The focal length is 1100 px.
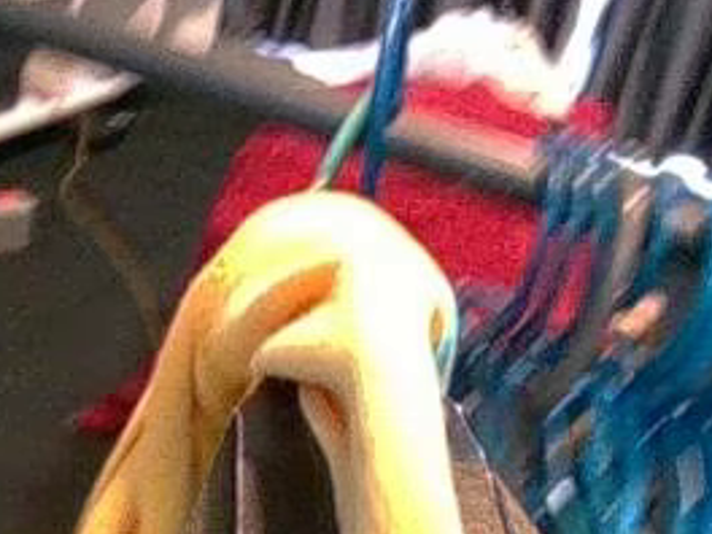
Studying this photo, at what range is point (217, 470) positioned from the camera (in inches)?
3.46

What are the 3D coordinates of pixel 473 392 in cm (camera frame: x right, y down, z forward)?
(3.4, 3.7, 33.3)

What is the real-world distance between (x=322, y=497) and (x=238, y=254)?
0.030m

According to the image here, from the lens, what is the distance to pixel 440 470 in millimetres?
74

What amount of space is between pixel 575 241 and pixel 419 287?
232mm

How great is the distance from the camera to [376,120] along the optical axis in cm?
33.9

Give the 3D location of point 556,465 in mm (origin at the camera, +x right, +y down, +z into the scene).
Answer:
(55, 55, 312)

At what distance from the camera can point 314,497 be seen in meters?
0.085

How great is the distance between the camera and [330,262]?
0.314 ft

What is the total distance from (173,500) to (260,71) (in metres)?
0.293

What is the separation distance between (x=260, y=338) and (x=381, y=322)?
1.8 centimetres

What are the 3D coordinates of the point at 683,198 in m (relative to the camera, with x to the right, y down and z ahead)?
(0.091, -0.020, 0.319)

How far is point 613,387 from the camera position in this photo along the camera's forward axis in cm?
31.0

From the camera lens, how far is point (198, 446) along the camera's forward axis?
0.114 meters

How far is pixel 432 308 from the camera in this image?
91 mm

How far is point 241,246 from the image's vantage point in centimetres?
10.8
